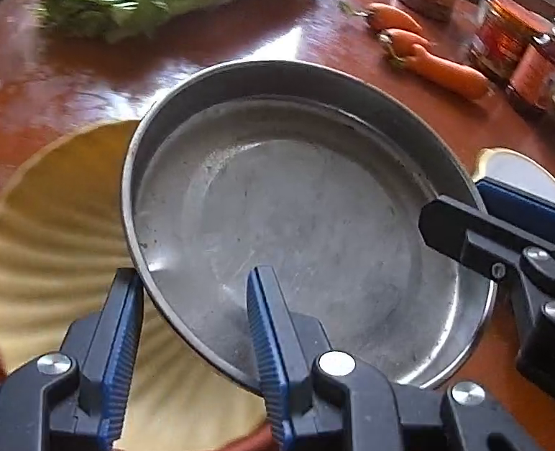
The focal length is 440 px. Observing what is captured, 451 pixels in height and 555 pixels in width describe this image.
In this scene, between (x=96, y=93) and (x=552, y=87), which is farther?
(x=552, y=87)

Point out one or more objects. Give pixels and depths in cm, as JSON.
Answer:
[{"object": "yellow shell-shaped plate", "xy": [60, 240], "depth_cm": 18.1}, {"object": "round steel pan", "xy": [297, 225], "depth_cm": 16.1}, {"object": "orange-red plate", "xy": [177, 450], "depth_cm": 15.5}]

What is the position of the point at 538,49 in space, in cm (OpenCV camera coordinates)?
(32.2, -19.2, 43.1)

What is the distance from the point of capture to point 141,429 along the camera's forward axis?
0.16 m

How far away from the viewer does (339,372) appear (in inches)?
3.29

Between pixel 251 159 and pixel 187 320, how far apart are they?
0.224 feet

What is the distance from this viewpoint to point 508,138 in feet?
1.41

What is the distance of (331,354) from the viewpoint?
3.50 inches

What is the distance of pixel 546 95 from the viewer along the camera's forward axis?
1.484 ft

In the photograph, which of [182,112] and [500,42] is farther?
[500,42]

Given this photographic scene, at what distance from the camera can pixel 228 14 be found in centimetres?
41.6

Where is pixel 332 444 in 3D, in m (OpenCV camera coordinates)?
(0.012, 0.041, 0.076)

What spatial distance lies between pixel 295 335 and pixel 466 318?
0.267ft

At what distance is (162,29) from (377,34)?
266 millimetres

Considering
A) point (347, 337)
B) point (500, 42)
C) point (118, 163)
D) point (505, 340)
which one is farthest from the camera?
point (500, 42)

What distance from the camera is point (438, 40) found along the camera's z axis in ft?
1.80

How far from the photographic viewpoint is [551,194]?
31.2cm
